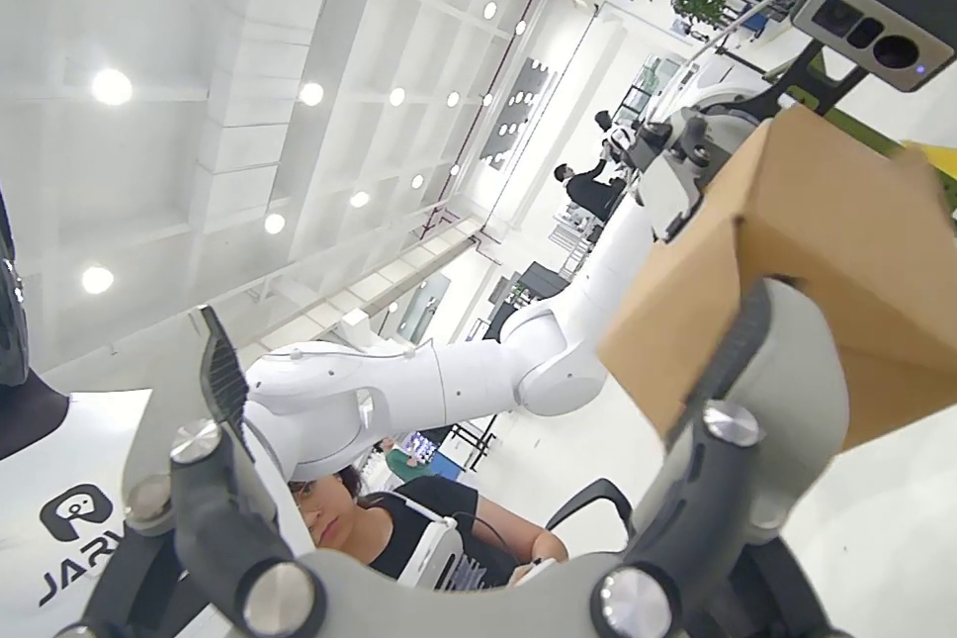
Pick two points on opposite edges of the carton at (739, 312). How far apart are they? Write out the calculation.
Actual span: about 13.1 cm
Endpoints: (608, 368), (951, 223)
Span in pixels = sqrt((951 - 608)^2 + (368 - 223)^2) = 372 px
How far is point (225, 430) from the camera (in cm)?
7.8
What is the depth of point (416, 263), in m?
6.22
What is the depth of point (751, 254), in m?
0.14
